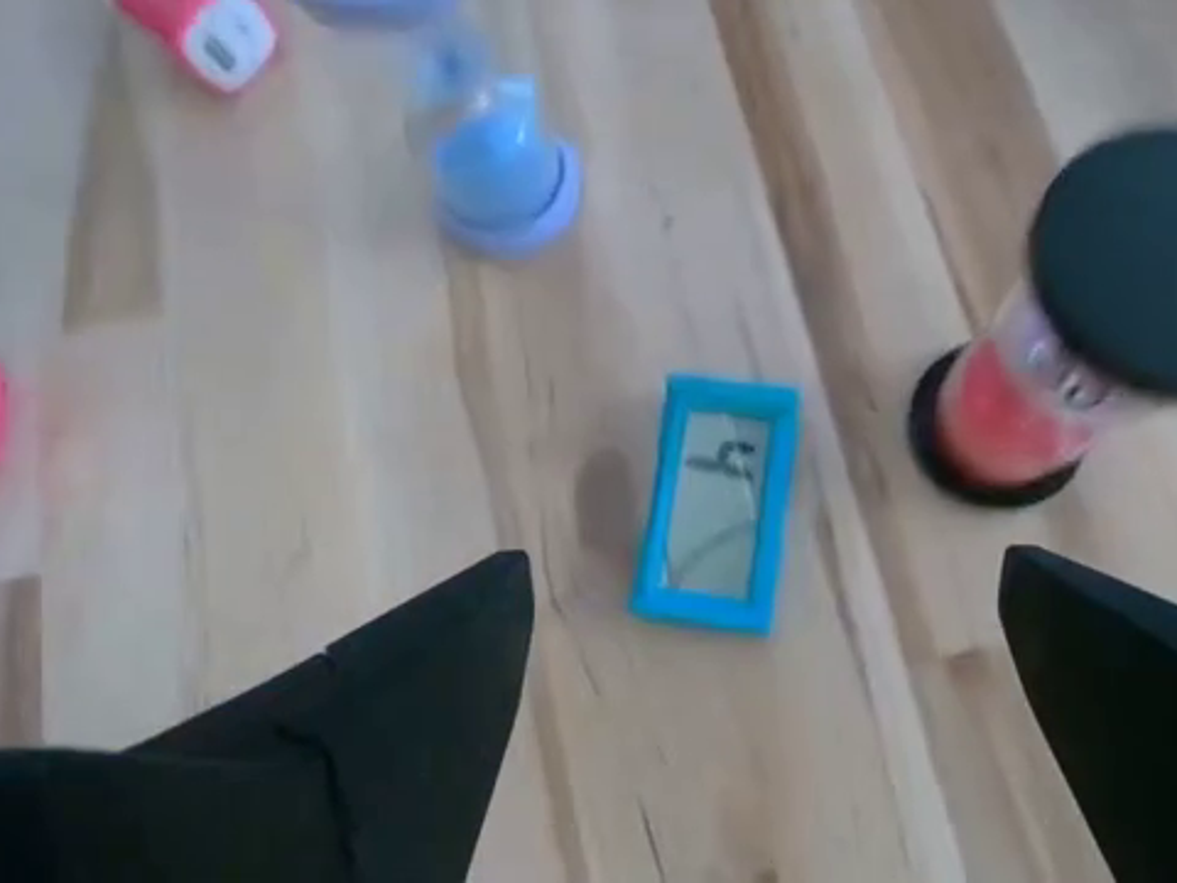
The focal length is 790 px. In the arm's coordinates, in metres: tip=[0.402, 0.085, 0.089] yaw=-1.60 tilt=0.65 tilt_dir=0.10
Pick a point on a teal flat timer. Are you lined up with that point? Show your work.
Teal flat timer: pixel (714, 533)
Spot straight below the gripper: (786, 621)
Offset right in the picture ≈ -0.018 m
Offset up in the picture ≈ 0.020 m
Picture right, in the arm's axes = (cos(yaw), sin(yaw)) = (cos(-1.60), sin(-1.60)) = (-0.029, -1.000)
Picture up, in the arm's axes = (-sin(yaw), cos(yaw)) = (1.000, -0.029)
Move = offset right × picture right + offset up × picture up = -0.018 × (-0.029, -1.000) + 0.020 × (1.000, -0.029) = (0.021, 0.017) m
Goal = tip + move = (0.402, 0.085) + (0.021, 0.017) = (0.423, 0.102) m
Length of the move = √(0.021² + 0.017²) = 0.027 m
Lined up (within 0.02 m)? 0.027 ≥ 0.02, so no
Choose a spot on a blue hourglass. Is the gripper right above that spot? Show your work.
Blue hourglass: pixel (498, 158)
Spot straight below the gripper: (786, 621)
Offset right in the picture ≈ -0.072 m
Offset up in the picture ≈ 0.116 m
Picture right, in the arm's axes = (cos(yaw), sin(yaw)) = (cos(-1.60), sin(-1.60)) = (-0.029, -1.000)
Picture up, in the arm's axes = (-sin(yaw), cos(yaw)) = (1.000, -0.029)
Move = offset right × picture right + offset up × picture up = -0.072 × (-0.029, -1.000) + 0.116 × (1.000, -0.029) = (0.118, 0.069) m
Goal = tip + move = (0.402, 0.085) + (0.118, 0.069) = (0.520, 0.154) m
Length of the move = √(0.118² + 0.069²) = 0.137 m
Lined up (within 0.02 m)? 0.137 ≥ 0.02, so no
